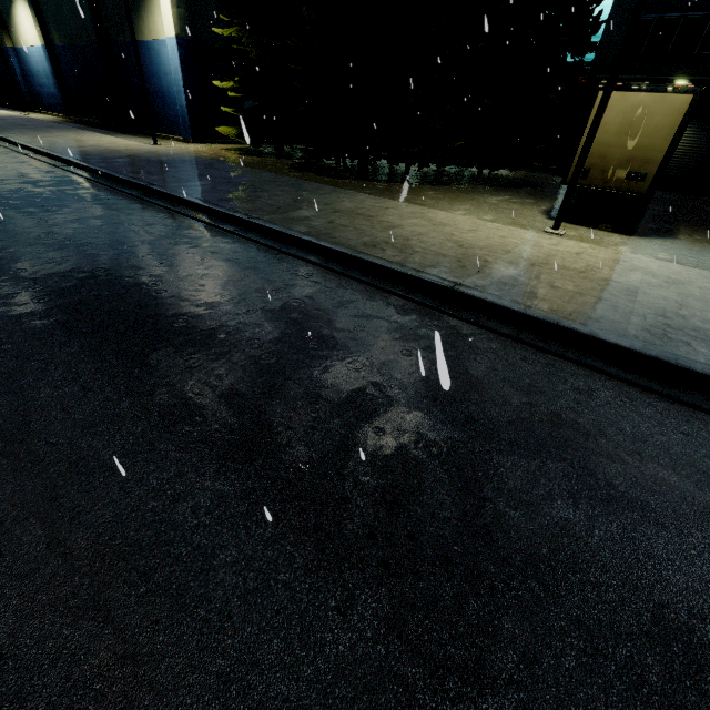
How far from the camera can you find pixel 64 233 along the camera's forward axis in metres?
7.53

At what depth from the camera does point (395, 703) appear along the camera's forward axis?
6.17 feet

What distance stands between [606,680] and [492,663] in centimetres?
65

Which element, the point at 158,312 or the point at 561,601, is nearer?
the point at 561,601

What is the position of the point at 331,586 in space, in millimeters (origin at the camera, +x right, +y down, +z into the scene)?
(-156, 1513, 2322)

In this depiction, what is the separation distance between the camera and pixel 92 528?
2.52 m

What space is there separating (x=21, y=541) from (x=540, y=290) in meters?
7.03

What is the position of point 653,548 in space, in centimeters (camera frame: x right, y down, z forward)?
(227, 147, 270)

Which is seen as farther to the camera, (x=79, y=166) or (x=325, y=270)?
(x=79, y=166)

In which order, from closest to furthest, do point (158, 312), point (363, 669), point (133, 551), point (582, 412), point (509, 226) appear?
point (363, 669) → point (133, 551) → point (582, 412) → point (158, 312) → point (509, 226)

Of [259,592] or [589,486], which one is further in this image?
[589,486]

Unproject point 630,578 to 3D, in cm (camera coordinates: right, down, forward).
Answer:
(194, 157, 250)

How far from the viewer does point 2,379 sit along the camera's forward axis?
3.70 metres

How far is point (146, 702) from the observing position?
1.82 m

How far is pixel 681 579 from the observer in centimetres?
252

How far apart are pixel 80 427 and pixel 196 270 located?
3.88 m

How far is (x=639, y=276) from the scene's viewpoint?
7.09 m

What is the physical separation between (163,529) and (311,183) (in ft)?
42.8

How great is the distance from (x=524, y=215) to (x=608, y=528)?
11.6 m

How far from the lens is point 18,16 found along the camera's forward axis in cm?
3150

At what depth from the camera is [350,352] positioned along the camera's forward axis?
15.1ft

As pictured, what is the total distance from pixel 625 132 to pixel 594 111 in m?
1.03

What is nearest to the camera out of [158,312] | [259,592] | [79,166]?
[259,592]
